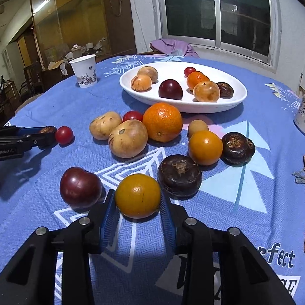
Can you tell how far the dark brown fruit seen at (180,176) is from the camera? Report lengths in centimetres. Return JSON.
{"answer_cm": 12.4}
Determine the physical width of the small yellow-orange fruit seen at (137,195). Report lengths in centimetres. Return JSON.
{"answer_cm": 3.5}
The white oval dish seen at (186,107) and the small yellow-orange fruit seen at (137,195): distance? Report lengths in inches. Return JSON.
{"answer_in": 5.4}
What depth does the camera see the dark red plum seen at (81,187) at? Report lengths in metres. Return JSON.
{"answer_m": 0.117}
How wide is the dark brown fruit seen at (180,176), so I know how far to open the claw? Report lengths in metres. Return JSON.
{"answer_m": 0.040}
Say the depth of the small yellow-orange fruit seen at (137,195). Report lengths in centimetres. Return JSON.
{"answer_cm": 10.6}
